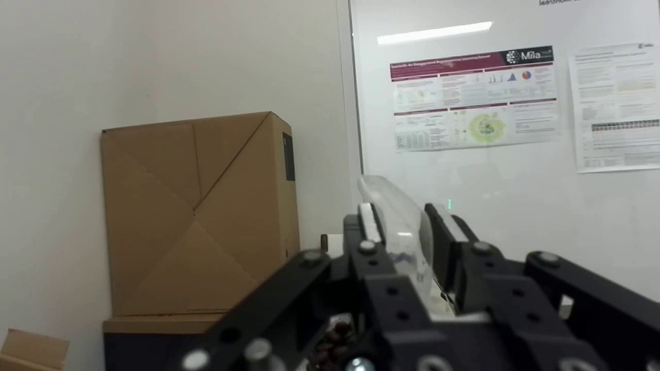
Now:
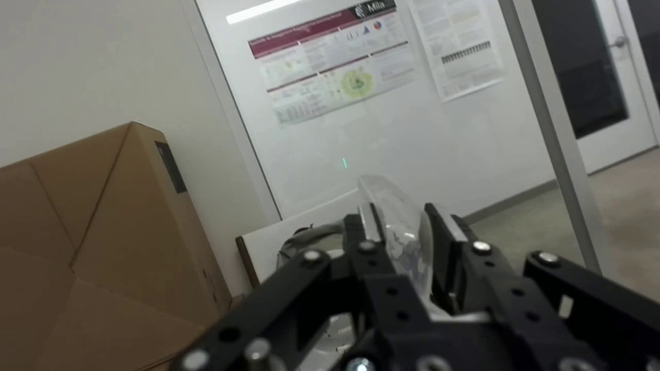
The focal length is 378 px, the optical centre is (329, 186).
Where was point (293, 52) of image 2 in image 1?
[429, 83]
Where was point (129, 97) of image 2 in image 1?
[276, 92]
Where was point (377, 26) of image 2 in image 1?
[526, 75]
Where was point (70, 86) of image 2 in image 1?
[238, 73]
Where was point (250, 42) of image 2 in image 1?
[392, 65]
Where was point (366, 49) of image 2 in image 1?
[507, 96]
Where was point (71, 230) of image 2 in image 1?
[203, 182]
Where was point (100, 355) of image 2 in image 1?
[190, 286]
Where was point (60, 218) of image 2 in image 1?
[198, 171]
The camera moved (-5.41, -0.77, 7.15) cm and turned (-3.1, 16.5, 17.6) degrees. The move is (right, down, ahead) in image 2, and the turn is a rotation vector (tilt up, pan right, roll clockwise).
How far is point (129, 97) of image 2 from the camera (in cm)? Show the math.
In image 1: (276, 92)
Lens distortion: small
Corrected for the turn = (276, 92) rotated by (3.1, -16.5, -17.6) degrees = (123, 100)
Disparity in x = 123 − 129 = -6 px, too small to triangulate
Depth ≈ 97.9 cm
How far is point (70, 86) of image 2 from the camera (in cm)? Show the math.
In image 1: (238, 73)
Lens distortion: small
Corrected for the turn = (238, 73) rotated by (3.1, -16.5, -17.6) degrees = (69, 90)
Disparity in y = 90 − 86 = 4 px, too small to triangulate
Depth ≈ 94.3 cm
